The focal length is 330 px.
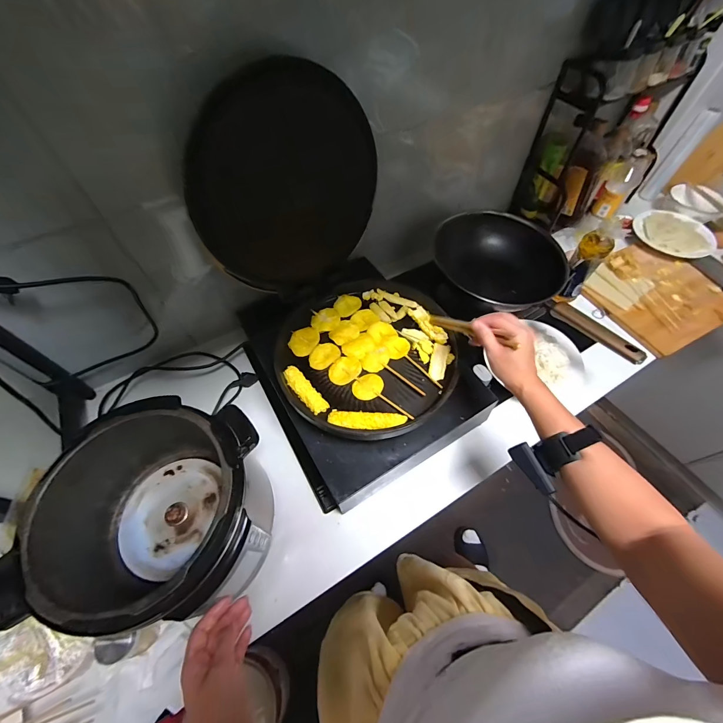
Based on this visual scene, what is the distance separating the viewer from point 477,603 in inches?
16.23

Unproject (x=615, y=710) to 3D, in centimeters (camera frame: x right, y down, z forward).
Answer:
(14.4, 19.8, 18.7)

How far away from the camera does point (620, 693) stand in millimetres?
194

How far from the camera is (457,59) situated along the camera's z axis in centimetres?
67.4

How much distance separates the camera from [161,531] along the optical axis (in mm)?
500

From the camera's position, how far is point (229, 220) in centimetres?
52.5

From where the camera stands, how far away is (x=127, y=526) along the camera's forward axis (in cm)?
50.8

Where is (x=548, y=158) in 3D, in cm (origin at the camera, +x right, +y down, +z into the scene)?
(50.4, -54.8, 88.9)

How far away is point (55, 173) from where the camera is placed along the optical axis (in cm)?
44.8

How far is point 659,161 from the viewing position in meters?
0.994

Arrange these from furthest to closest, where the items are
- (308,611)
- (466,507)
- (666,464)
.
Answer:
(666,464) → (466,507) → (308,611)

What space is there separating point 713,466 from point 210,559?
1.639 m

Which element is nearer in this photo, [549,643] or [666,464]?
[549,643]

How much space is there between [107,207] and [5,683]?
2.235ft

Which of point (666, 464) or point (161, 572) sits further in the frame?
point (666, 464)

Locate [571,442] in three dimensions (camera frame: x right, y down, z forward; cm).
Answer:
(25.5, 9.9, 40.0)

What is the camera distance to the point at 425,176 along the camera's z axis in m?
0.884

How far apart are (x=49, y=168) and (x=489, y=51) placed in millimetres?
779

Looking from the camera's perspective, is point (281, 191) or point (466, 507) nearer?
point (281, 191)

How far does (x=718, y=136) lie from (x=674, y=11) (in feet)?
1.309

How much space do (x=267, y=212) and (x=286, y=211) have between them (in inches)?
1.33

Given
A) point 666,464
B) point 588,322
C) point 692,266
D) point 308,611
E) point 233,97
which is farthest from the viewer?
point 666,464

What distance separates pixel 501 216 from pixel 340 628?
93.5 centimetres
